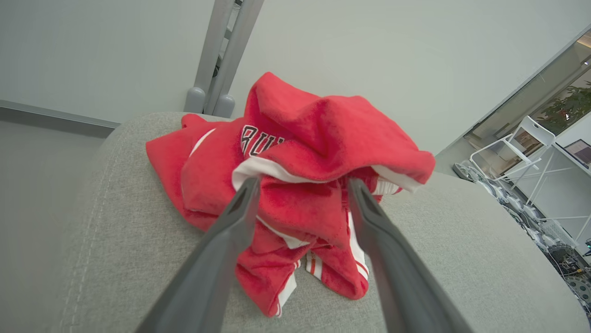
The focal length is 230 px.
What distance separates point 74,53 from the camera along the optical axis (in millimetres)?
417

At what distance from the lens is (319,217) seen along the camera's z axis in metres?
0.132

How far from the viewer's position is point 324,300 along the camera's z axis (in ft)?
0.645

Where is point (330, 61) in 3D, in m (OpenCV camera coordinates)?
(0.091, -0.263, 0.569)

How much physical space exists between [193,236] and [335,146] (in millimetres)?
144

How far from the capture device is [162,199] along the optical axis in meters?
0.203

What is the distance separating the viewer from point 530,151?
7.948ft

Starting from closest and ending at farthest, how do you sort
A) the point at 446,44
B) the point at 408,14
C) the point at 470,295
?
the point at 470,295
the point at 408,14
the point at 446,44

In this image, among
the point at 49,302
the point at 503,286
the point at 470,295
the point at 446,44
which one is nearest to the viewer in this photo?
the point at 49,302

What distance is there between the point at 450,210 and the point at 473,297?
190 millimetres

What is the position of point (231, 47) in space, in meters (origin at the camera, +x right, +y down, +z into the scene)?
(-0.139, -0.259, 0.493)

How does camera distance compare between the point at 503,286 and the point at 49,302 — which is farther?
the point at 503,286

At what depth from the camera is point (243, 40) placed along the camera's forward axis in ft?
1.598

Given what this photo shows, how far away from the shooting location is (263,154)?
129mm

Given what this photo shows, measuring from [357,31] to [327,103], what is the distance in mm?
506

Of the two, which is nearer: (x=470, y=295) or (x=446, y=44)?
(x=470, y=295)

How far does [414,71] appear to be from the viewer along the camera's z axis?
2.134 feet

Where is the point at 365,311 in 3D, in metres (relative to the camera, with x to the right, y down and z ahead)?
(0.066, 0.134, 0.207)

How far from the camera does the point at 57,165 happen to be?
481mm

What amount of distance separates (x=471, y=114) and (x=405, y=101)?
350 millimetres

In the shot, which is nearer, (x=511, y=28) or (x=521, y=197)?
(x=511, y=28)

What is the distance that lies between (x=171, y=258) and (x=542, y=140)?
10.726 feet

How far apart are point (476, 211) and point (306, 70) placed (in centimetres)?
53.0
